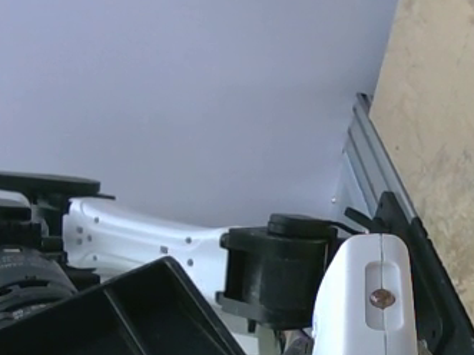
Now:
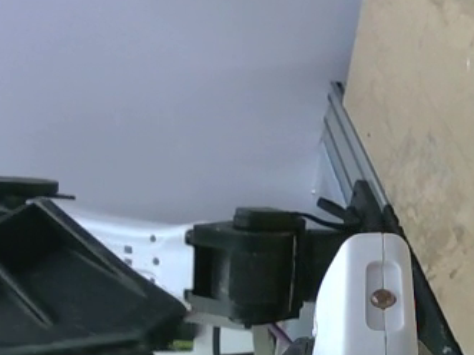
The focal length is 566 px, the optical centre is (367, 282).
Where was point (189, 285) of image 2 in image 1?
[221, 287]
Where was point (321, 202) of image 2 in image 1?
[348, 212]
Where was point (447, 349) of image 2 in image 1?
out of view
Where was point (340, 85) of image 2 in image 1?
[365, 96]
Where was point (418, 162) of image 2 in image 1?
[452, 178]
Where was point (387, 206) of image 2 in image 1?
[415, 219]
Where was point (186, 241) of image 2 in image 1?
[221, 244]
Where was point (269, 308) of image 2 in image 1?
[299, 314]
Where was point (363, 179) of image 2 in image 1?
[389, 191]
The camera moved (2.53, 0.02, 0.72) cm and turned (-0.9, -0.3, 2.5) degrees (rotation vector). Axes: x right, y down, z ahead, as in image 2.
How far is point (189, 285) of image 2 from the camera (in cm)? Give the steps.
Same point in image 1: (221, 287)
Lens distortion: small
With the camera's turn undone = (221, 287) rotated by (0.9, 0.3, -2.5) degrees = (224, 284)
Shift in x = 224 - 189 = 35 px
Pixels from centre = 224 - 367 = -143 px
Depth = (focal length * move right - pixels from centre * move ahead) / shift = (566 * 2.53 - (-143) * 0.72) / 35 = (1431.98 - (-102.96)) / 35 = 1534.94 / 35 = 43.9 cm
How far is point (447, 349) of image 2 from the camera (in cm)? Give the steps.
Same point in image 1: out of view, so can't triangulate
Depth ~ 36.5 cm
